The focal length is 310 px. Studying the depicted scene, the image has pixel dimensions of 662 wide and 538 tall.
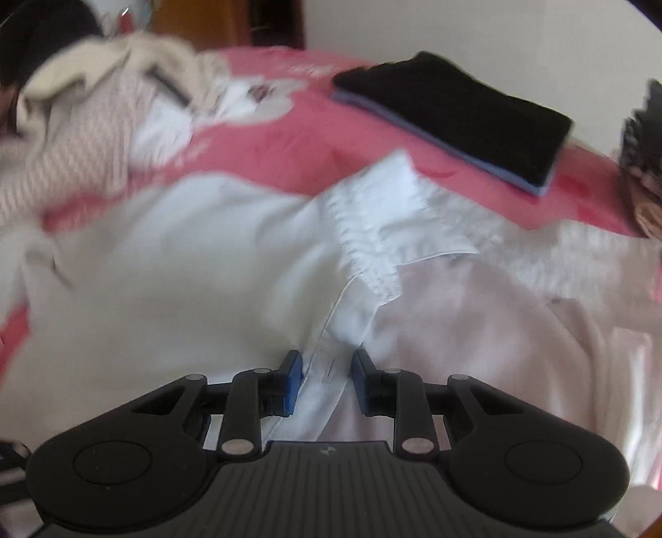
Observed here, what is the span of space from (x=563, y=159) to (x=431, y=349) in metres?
0.34

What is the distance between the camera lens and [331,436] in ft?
0.43

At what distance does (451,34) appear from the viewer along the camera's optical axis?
848mm

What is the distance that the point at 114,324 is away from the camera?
0.538 feet

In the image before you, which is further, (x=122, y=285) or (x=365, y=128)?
(x=365, y=128)

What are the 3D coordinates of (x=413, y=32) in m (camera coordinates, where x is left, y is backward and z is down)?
(-0.347, -0.934, -1.054)

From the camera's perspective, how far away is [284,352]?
159mm

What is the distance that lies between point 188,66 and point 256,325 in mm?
324

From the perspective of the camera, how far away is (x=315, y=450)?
0.06 metres

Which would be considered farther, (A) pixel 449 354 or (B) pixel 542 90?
(B) pixel 542 90

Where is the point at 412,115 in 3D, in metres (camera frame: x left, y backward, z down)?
(-0.093, -0.304, -0.191)

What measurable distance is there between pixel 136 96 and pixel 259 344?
0.940ft

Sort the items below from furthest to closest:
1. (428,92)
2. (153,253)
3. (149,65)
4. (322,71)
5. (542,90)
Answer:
(542,90)
(322,71)
(428,92)
(149,65)
(153,253)

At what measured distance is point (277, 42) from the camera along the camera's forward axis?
61.71 inches

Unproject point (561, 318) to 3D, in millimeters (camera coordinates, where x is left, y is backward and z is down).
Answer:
(-146, -154, 21)

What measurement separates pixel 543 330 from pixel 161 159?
0.37 m

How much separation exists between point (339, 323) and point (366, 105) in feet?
0.98

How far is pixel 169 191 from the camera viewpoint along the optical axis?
8.25 inches

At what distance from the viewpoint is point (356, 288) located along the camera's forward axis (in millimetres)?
173

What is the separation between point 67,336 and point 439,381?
239 mm

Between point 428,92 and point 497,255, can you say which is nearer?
point 497,255

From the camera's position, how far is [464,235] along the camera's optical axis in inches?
8.12

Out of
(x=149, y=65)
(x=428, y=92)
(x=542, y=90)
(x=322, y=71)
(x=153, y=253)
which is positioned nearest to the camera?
(x=153, y=253)
